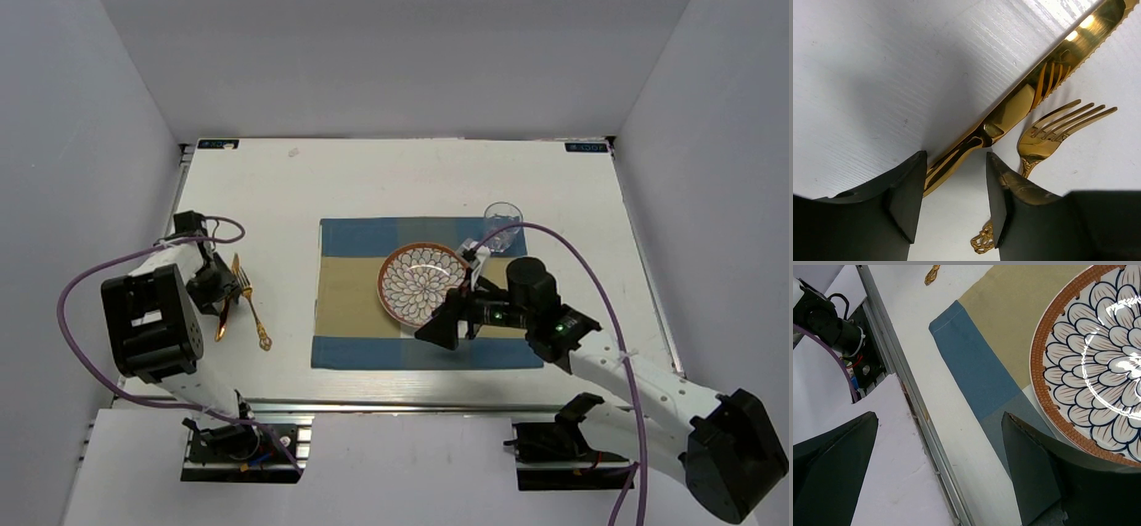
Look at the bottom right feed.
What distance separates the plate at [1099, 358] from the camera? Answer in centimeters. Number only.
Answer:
23.0
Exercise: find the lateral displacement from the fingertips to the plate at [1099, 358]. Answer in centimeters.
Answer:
15.4 to the right
